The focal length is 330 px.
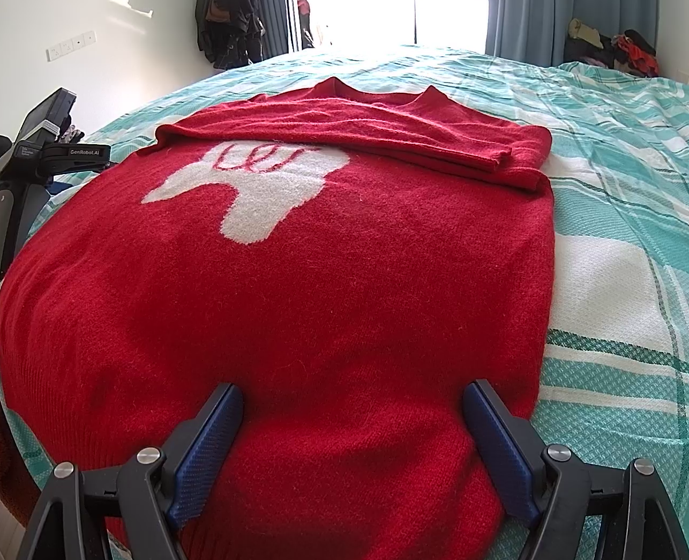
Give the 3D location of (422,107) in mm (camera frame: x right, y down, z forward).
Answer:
(86, -193, 325)

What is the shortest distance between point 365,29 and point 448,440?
3.24 m

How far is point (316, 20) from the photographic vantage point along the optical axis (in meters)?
2.44

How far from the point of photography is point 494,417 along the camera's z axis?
78mm

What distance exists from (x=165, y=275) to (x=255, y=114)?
224mm

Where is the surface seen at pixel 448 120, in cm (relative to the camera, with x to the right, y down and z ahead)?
(10.3, -16.1, 29.3)

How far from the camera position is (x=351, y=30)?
245.8cm

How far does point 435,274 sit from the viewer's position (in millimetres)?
123

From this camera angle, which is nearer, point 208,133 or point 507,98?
point 208,133

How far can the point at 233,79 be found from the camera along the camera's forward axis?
67.2 cm

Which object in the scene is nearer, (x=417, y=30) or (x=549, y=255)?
(x=549, y=255)

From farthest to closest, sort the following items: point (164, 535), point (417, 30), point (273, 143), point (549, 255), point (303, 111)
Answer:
point (417, 30) > point (303, 111) > point (273, 143) > point (549, 255) > point (164, 535)

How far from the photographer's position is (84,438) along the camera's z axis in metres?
0.08

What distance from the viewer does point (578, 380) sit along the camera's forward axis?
89mm

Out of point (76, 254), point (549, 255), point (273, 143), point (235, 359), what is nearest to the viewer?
point (235, 359)

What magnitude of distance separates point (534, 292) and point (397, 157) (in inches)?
4.97

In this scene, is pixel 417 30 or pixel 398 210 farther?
pixel 417 30

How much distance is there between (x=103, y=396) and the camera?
9.0 cm

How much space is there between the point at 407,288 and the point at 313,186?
0.08 m

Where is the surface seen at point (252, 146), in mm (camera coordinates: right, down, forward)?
(-67, -97, 220)

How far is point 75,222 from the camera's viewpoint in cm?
17.8

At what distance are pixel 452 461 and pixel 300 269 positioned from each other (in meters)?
0.08

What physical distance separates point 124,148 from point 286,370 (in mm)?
443
